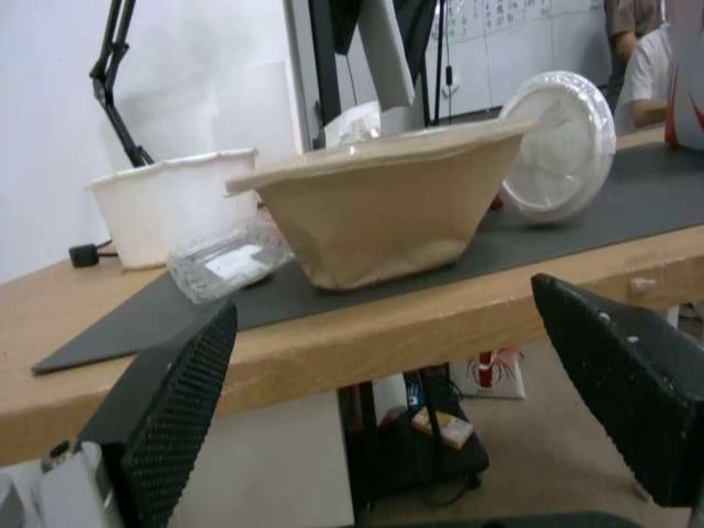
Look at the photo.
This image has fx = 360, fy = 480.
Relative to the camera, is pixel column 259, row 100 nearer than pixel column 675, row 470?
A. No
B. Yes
A.
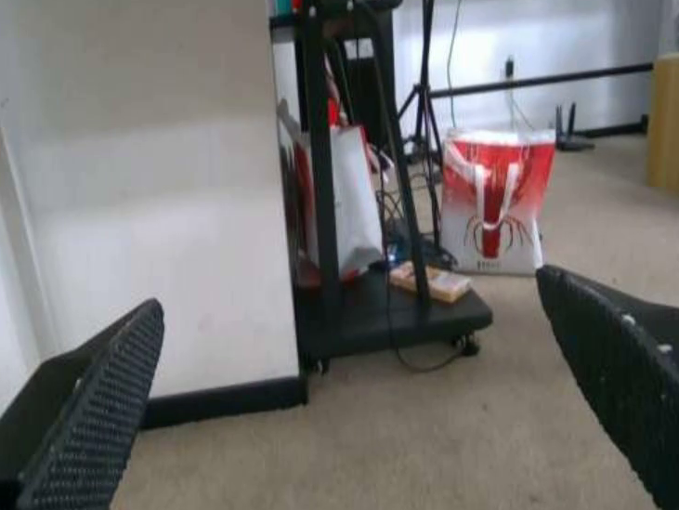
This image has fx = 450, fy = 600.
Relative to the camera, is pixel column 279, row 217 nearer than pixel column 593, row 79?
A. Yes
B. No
A.
